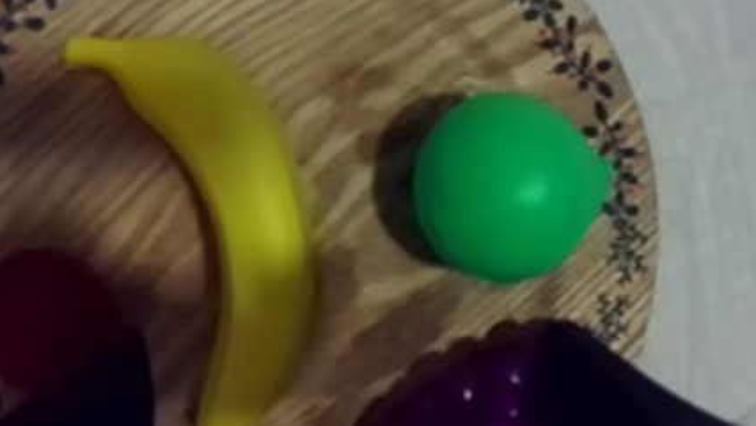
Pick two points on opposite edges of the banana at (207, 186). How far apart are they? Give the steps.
Real size ≈ 13.5 cm
Endpoints: (154, 38), (280, 389)
Size in the image = √((280 − 154)² + (389 − 38)²) = 373 px
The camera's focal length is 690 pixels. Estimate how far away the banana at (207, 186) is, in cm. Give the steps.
Distance from the camera = focal length × real size / size in the image = 690 × 13.5 / 373 = 25.0 cm
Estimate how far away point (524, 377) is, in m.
0.260
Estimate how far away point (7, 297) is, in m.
0.213
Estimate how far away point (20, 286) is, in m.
0.214
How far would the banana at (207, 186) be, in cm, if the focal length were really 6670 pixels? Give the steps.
Distance from the camera = focal length × real size / size in the image = 6670 × 13.5 / 373 = 241.4 cm
